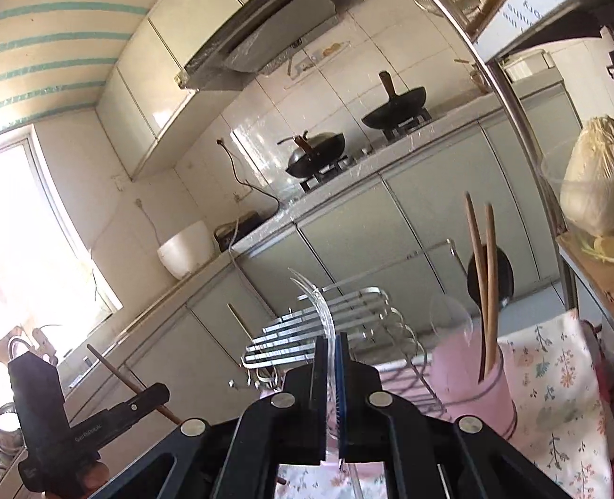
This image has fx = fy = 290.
### Please compare the surface at x=183, y=156 and the surface at x=380, y=33 and say which is nearer to the camera.
the surface at x=380, y=33

### Please compare the surface at x=315, y=269 and the surface at x=187, y=434 and say which is nearer to the camera.
the surface at x=187, y=434

### What is the depth value of the surface at x=254, y=284, in centimetres? Roughly is fine. Spell it out.
one hundred thirty-seven centimetres

### Please tell me the depth of the surface at x=170, y=132 as seen from the camera. I need it in centimetres. Roughly is fine. Spell it out.
one hundred forty-three centimetres

### what's the real distance the surface at x=315, y=269 to the surface at x=170, y=132
I need it in centimetres. Roughly is fine. Spell it out.
one hundred fourteen centimetres

